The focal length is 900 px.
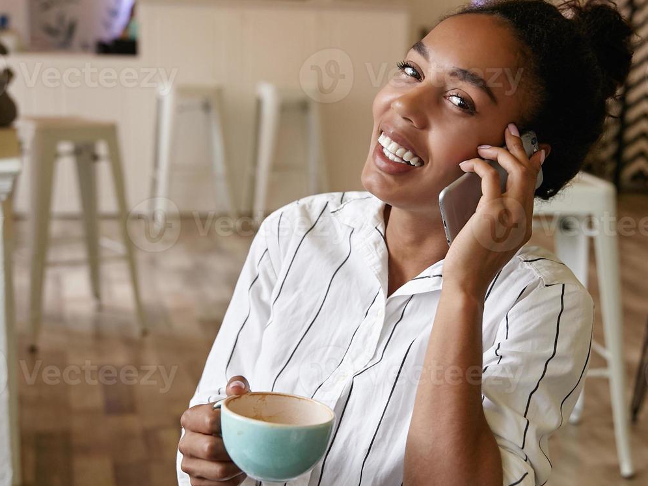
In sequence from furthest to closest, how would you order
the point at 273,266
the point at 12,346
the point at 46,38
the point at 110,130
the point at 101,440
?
the point at 46,38
the point at 110,130
the point at 101,440
the point at 12,346
the point at 273,266

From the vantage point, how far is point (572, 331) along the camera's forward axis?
96cm

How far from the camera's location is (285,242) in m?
1.13

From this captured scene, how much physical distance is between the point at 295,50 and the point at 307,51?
67mm

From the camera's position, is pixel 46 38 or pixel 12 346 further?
pixel 46 38

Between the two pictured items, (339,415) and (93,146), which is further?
(93,146)

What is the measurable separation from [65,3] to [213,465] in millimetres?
5865

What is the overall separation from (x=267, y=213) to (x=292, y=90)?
2.33 feet

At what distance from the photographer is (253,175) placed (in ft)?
17.2

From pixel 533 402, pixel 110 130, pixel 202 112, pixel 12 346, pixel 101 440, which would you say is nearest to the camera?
pixel 533 402

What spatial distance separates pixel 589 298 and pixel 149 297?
118 inches

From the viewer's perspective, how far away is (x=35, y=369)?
9.67 feet

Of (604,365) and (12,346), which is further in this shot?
(604,365)

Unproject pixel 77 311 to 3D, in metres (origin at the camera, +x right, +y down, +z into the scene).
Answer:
(-0.96, 0.27, 3.57)

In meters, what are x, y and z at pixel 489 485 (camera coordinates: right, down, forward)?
(0.16, 0.23, 0.86)

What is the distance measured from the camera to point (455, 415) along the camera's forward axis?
33.6 inches

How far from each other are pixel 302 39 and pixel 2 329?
3.64 m

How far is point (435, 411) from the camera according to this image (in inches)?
34.0

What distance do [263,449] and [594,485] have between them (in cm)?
182

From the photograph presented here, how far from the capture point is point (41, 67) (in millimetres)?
4950

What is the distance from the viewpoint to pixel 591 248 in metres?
4.98

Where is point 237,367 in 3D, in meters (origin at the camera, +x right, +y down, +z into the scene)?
(-0.11, 0.15, 1.11)

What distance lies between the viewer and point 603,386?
9.92 feet
